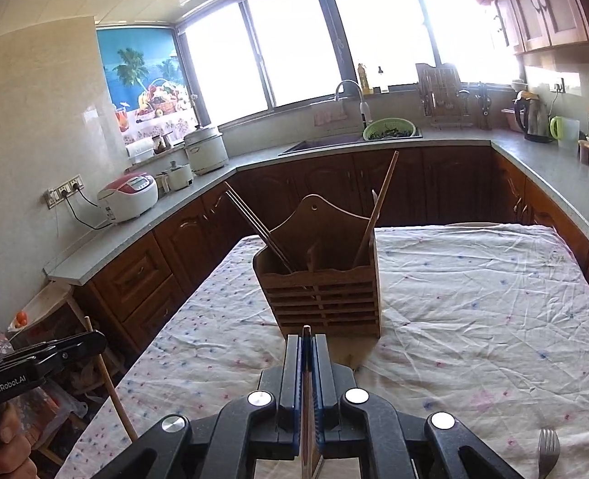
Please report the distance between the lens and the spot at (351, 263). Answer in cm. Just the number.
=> 36
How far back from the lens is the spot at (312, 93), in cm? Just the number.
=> 197
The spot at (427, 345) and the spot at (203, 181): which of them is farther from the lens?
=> spot at (203, 181)
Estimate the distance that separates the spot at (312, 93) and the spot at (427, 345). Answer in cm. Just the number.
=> 209
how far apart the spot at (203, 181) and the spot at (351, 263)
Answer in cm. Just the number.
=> 137
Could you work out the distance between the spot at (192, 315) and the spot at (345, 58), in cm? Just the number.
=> 199
